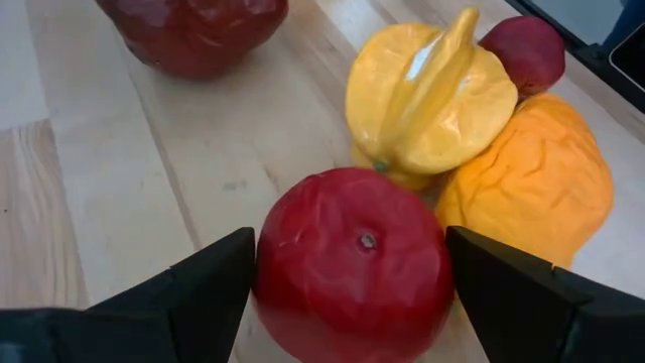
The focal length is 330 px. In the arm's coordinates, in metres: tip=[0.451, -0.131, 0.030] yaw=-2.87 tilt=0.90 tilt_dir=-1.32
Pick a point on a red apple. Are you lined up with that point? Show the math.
Red apple: pixel (355, 251)
Where the gripper would land if lowered straight down: (354, 241)
Offset right in the picture ≈ -0.002 m
Offset up in the picture ≈ -0.010 m
Picture right, in the arm's axes = (cos(yaw), sin(yaw)) = (cos(-2.87), sin(-2.87)) = (-0.963, -0.268)
Picture up, in the arm's axes = (-sin(yaw), cos(yaw)) = (0.268, -0.963)
Move = offset right × picture right + offset up × picture up = -0.002 × (-0.963, -0.268) + (-0.010) × (0.268, -0.963) = (-0.001, 0.010) m
Target = tip + move = (0.451, -0.131) + (-0.001, 0.010) = (0.450, -0.121) m
Length of the move = √((-0.001)² + 0.010²) = 0.010 m
Lined up (within 0.02 m)? 0.010 < 0.02, so yes
